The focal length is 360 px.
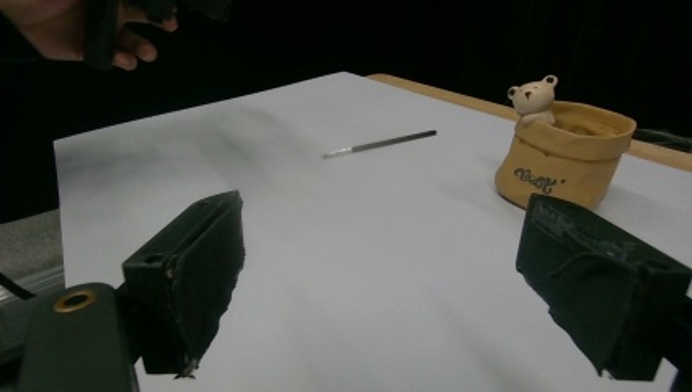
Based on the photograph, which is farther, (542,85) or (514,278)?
(542,85)

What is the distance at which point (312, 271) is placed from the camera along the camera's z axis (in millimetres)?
256

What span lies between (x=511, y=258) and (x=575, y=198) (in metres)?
0.071

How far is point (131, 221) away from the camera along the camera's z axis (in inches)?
12.71

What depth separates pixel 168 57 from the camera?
3.547ft

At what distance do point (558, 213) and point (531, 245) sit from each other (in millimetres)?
13

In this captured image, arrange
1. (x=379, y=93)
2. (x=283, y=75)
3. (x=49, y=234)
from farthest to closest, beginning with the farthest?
(x=49, y=234) > (x=283, y=75) > (x=379, y=93)

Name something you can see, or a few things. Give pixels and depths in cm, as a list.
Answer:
- brush (379, 144): 42.5 cm
- pouch (567, 152): 25.4 cm

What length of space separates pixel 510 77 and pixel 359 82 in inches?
43.49

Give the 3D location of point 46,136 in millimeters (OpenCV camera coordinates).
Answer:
(-877, -178, 1033)

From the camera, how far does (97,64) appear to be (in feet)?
1.128

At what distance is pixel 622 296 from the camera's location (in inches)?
2.49

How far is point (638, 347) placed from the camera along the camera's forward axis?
65mm

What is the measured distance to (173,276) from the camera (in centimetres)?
6.3

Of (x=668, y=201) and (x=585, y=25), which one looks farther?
(x=585, y=25)

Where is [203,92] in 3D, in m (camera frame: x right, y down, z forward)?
(-0.473, -0.350, 1.179)

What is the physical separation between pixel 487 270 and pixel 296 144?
27.7 centimetres

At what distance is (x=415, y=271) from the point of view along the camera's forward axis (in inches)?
9.83
